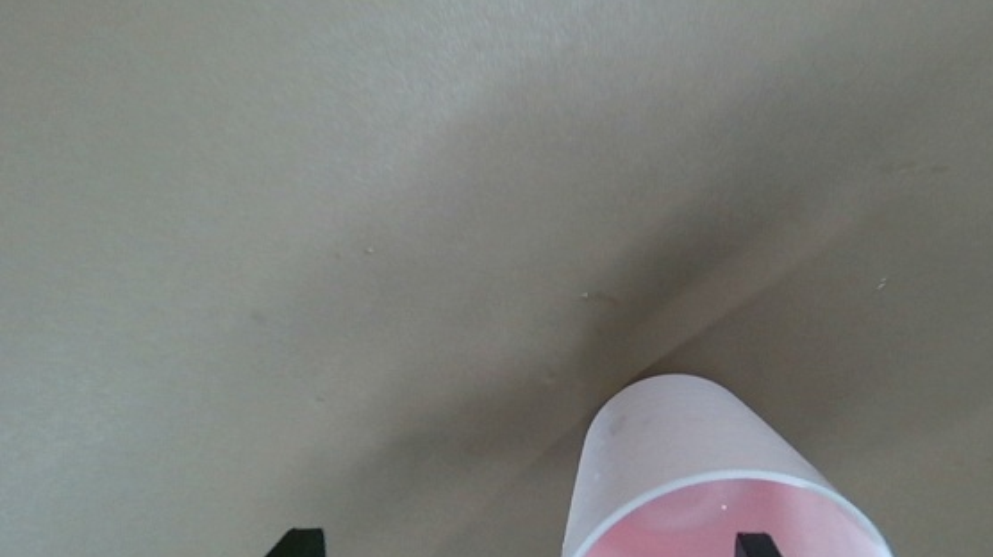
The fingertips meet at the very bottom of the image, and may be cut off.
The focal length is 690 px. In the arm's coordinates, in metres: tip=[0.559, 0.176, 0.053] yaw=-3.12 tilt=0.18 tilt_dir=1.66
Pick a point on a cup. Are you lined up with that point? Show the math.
Cup: at (684, 470)
Going straight down, the gripper lands at: (542, 427)
Error right in the image ≈ 0.033 m
Error up in the image ≈ 0.027 m (as if seen from straight overhead; perspective puts the point's pixel below the landing spot)
Image right, in the arm's axes = (cos(yaw), sin(yaw)) = (cos(-3.12), sin(-3.12)) = (-1.000, -0.022)
Image up, in the arm's axes = (-sin(yaw), cos(yaw)) = (0.022, -1.000)
Move = error right · image right + error up · image up = 0.033 · (-1.000, -0.022) + 0.027 · (0.022, -1.000) = (-0.032, -0.028) m
New position = tip + move = (0.559, 0.176) + (-0.032, -0.028) = (0.527, 0.148) m
Length of the move = √((-0.032)² + (-0.028)²) = 0.043 m
Lined up (within 0.02 m)? 0.043 ≥ 0.02, so no
